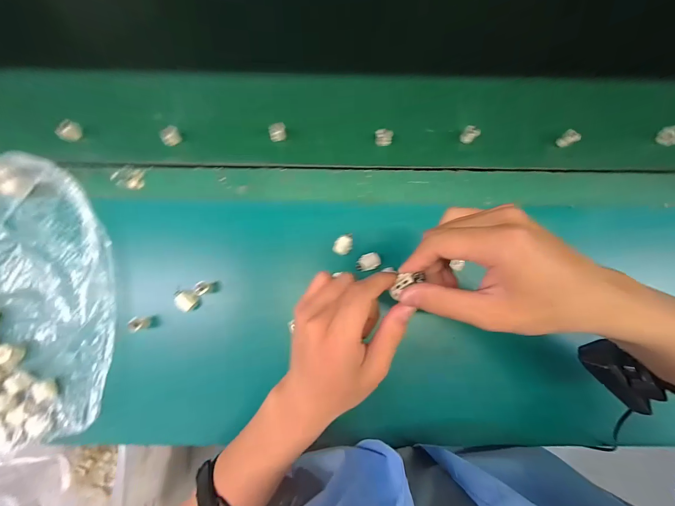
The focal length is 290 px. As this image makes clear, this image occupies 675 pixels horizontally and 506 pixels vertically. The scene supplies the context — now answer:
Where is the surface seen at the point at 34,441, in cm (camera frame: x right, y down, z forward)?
(-33.1, 20.5, 31.6)

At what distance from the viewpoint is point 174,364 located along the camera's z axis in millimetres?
428

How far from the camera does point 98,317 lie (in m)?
0.358

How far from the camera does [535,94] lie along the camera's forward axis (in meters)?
0.838

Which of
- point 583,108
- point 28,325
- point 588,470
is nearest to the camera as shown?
point 28,325

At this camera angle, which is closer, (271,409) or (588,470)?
(271,409)

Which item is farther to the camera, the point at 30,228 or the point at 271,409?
the point at 30,228

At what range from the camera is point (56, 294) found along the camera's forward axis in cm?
36.5

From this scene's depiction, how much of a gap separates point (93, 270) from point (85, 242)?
0.127 feet

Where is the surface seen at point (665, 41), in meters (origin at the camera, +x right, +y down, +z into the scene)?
(0.958, -0.618, 0.846)

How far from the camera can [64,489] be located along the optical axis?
749 mm

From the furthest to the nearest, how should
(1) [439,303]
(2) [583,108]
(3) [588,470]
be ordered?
(2) [583,108], (3) [588,470], (1) [439,303]

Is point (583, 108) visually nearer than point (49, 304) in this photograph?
No

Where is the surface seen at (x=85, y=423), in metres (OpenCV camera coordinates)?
(-0.283, 0.192, 0.326)

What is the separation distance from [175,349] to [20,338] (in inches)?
6.70

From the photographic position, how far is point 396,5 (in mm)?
494

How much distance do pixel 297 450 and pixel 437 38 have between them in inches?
23.95

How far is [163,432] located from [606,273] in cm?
52.5

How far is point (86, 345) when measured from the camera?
1.158 ft

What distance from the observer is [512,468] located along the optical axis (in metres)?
0.314

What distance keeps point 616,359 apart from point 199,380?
1.695 ft

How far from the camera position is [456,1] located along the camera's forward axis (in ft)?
1.477

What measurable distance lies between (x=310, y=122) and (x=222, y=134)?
0.433 ft
